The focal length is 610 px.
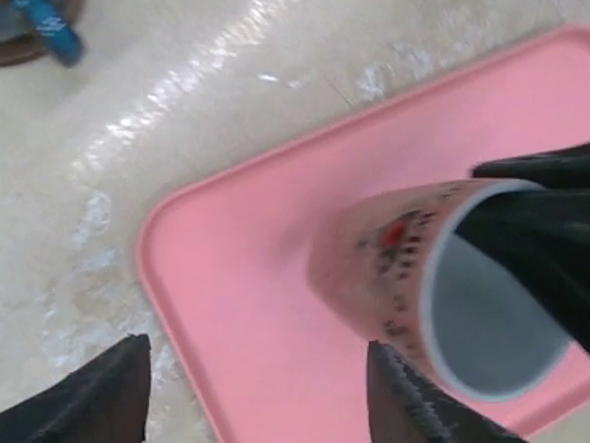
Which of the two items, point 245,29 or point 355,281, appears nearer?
point 355,281

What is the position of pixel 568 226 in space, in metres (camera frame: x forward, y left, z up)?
(0.160, -0.071, -0.002)

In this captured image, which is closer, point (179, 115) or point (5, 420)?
point (5, 420)

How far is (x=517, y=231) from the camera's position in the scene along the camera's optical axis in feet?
0.605

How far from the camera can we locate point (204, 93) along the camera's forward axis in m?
0.321

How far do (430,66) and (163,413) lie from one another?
0.243 m

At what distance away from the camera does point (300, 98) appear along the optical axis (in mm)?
334

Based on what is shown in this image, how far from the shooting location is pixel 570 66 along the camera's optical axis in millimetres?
373

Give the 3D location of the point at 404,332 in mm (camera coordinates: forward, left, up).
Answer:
(179, -32, -33)

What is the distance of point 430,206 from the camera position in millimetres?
186

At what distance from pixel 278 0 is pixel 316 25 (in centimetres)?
2.4

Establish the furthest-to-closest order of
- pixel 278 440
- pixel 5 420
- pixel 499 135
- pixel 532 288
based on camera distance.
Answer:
pixel 499 135
pixel 278 440
pixel 532 288
pixel 5 420

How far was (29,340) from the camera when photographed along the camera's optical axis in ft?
0.997

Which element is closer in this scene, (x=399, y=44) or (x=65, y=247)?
(x=65, y=247)

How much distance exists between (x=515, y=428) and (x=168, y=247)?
240 mm

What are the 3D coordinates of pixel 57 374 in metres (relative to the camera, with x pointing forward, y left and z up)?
(0.308, 0.122, -0.078)

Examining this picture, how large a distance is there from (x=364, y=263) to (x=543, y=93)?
0.227 meters

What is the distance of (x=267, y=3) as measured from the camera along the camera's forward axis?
327mm

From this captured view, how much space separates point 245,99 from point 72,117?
3.45 inches

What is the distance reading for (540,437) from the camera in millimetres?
385

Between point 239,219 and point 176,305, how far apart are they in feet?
0.184

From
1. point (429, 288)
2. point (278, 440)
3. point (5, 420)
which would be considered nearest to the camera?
point (5, 420)

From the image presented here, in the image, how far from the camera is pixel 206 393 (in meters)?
0.326
